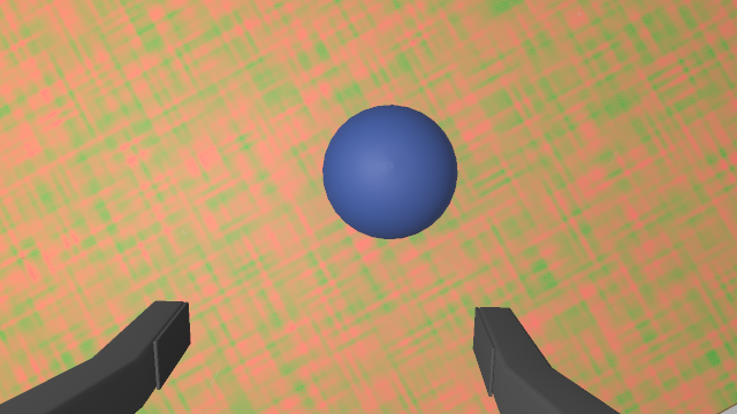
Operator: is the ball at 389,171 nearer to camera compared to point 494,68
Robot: Yes
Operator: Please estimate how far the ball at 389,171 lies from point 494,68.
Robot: 110 millimetres
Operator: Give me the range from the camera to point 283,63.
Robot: 338 millimetres
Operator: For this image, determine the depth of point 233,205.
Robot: 336 millimetres
